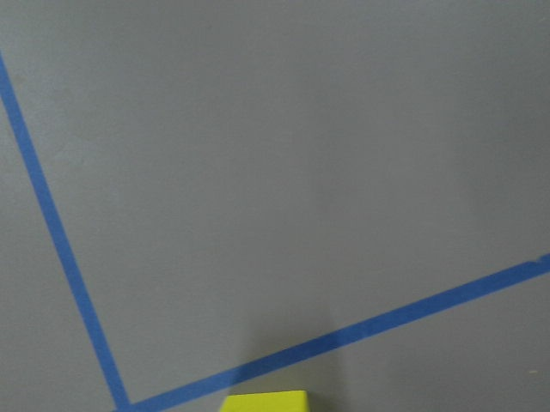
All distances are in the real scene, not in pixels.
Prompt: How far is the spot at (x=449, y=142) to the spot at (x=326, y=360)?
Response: Approximately 15.0 cm.

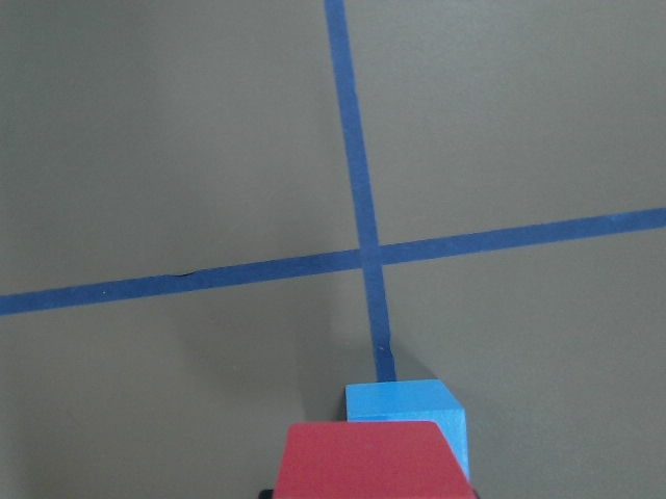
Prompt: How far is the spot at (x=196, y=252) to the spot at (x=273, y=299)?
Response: Approximately 4.7 cm.

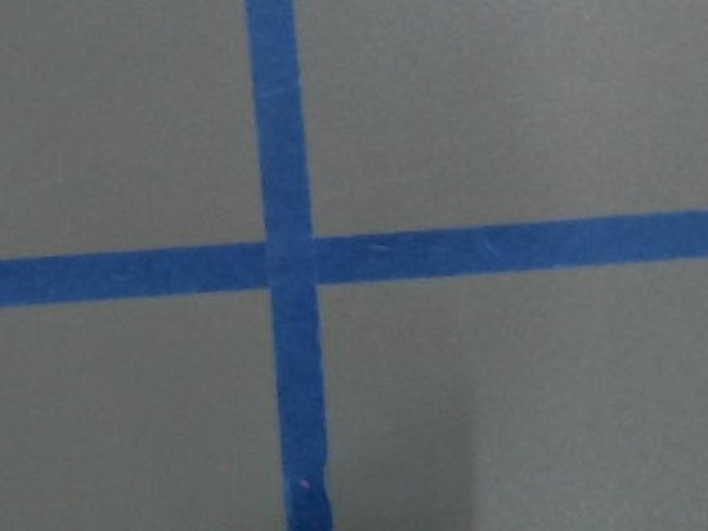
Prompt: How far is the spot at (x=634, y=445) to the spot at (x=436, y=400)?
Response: Approximately 4.3 cm.

